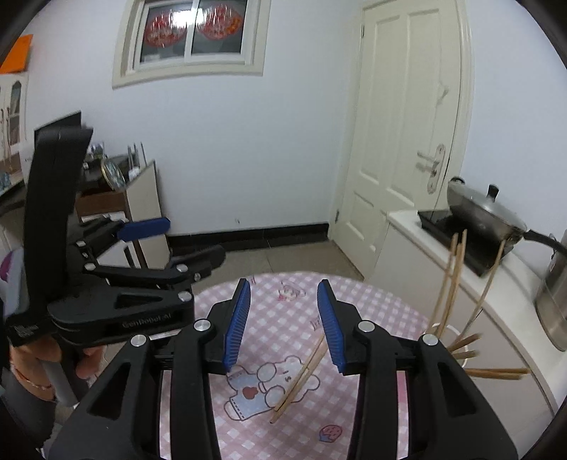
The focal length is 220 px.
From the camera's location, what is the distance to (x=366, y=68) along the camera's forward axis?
113.2 cm

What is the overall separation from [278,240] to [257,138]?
0.842 m

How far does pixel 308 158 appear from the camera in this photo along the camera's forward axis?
5.154ft

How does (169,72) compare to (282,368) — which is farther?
(169,72)

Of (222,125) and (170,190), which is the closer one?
(222,125)

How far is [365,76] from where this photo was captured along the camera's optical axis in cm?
116.8

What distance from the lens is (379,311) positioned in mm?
373

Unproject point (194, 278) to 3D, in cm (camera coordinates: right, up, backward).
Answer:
(-5.7, -3.1, -13.1)

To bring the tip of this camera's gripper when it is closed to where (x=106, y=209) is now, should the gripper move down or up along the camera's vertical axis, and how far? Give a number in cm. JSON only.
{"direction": "up", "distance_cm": 12.9}

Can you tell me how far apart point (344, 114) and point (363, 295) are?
1476mm

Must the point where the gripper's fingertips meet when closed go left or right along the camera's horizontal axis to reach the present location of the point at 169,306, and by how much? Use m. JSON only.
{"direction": "left", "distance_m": 0.057}

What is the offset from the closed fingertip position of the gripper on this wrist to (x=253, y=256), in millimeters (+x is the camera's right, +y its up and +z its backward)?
(-222, -158, -1493)

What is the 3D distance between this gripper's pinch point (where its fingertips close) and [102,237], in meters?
0.151

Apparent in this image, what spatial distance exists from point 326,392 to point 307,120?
5.092ft

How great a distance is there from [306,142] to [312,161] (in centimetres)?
16.0

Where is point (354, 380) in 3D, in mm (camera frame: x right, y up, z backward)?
(106, -221, -253)

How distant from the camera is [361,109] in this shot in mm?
1304

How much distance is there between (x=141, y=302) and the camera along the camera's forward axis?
3.56 inches

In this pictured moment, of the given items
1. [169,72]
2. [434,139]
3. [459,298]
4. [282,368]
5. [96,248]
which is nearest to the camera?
[96,248]

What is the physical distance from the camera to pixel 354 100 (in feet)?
4.385

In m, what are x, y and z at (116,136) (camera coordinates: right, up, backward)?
(-1.136, 0.644, -1.070)

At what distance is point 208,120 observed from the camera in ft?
4.095

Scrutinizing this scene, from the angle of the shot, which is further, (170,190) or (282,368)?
(170,190)

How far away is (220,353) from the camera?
6.4 centimetres

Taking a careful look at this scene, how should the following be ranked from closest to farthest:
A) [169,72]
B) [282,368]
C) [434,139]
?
[282,368]
[434,139]
[169,72]

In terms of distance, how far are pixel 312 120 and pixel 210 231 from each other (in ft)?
3.740

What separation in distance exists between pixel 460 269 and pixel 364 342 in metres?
0.251
